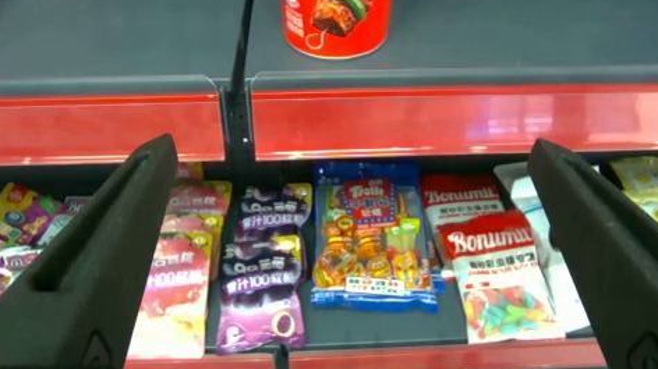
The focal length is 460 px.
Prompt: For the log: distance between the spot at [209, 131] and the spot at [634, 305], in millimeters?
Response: 196 millimeters

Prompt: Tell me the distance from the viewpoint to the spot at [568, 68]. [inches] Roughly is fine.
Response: 9 inches

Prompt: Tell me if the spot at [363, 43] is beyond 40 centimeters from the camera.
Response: No

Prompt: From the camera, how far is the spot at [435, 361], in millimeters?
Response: 521 millimeters

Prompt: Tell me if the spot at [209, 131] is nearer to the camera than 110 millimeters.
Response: No

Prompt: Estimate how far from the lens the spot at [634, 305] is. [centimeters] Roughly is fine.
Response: 8 centimeters

